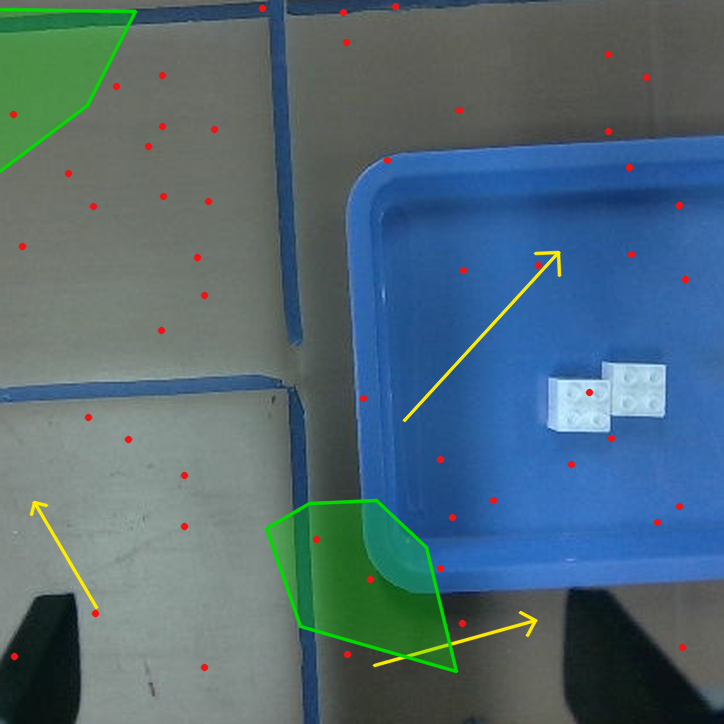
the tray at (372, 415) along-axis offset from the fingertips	32.1 centimetres
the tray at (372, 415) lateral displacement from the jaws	Right by 5.3 centimetres
